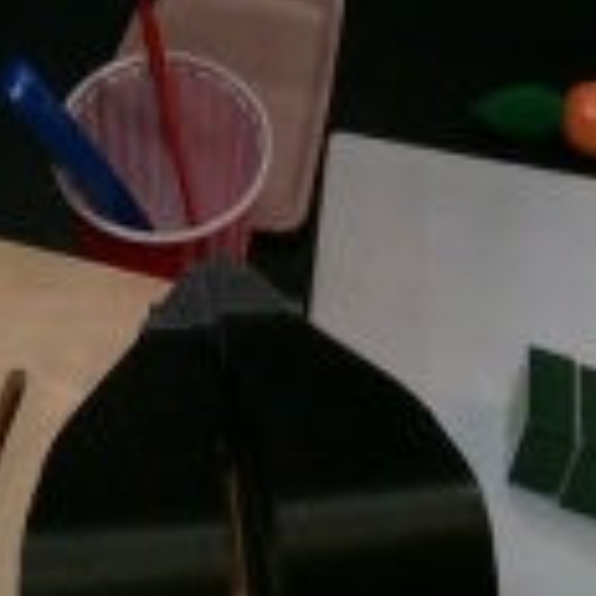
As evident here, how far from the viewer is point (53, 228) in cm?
44.4

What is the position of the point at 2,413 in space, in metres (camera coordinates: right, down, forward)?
(-0.096, 0.029, 0.253)

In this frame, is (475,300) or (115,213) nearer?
(115,213)

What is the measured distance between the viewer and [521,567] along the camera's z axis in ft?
1.18

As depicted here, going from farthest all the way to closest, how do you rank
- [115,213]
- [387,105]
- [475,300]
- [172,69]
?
1. [387,105]
2. [475,300]
3. [172,69]
4. [115,213]

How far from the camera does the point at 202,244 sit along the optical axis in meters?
0.30

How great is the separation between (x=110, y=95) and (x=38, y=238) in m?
0.11

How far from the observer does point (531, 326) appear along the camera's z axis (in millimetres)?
432

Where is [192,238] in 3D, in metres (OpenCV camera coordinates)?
(-0.041, -0.017, 0.301)

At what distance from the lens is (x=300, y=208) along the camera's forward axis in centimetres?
45.7

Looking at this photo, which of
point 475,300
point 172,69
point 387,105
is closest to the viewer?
point 172,69

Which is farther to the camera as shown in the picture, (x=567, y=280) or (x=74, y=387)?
(x=567, y=280)

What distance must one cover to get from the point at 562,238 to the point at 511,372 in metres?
0.09

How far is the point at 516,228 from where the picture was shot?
1.544 ft

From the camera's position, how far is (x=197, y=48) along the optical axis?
0.55 metres

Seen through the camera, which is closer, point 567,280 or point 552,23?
point 567,280

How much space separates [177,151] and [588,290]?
23.2 centimetres

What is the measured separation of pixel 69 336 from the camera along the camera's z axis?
0.27 metres

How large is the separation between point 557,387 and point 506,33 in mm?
284

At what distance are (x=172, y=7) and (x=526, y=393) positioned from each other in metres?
0.34

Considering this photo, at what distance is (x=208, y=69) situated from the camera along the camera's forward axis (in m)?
0.35

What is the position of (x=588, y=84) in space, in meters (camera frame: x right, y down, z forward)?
(0.177, -0.099, 0.504)

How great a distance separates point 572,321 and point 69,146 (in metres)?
0.28
